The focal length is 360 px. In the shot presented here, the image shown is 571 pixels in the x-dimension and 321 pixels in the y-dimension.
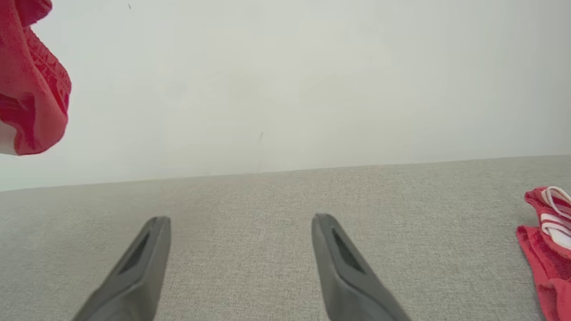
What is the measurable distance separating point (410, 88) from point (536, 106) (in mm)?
193

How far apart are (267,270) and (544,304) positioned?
18.5 cm

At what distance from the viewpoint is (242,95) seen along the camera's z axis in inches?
24.53

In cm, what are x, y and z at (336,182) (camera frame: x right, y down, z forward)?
(5.9, 2.6, 42.1)

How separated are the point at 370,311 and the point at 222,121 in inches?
23.49

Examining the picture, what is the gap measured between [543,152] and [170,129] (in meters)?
0.641

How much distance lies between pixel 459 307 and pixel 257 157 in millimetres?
475

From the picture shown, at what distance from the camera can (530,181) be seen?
1.275ft

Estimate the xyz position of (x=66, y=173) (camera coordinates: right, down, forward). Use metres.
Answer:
(-0.477, 0.028, 0.731)

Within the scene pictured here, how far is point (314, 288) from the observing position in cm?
26.1

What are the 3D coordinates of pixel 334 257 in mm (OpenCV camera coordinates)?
(12, 24, 88)

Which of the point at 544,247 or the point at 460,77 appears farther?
the point at 460,77

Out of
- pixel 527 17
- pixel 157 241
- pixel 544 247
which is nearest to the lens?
pixel 157 241

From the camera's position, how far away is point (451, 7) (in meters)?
0.542

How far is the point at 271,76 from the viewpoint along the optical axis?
60.6 cm

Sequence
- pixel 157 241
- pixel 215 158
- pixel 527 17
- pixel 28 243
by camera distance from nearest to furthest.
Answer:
1. pixel 157 241
2. pixel 28 243
3. pixel 527 17
4. pixel 215 158

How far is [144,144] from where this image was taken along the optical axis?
26.88 inches

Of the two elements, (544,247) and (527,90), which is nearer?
(544,247)

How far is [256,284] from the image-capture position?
0.269m

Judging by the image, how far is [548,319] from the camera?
216mm

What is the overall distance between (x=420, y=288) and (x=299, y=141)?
420mm

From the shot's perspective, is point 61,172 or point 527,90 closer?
point 527,90

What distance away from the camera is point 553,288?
0.225 meters
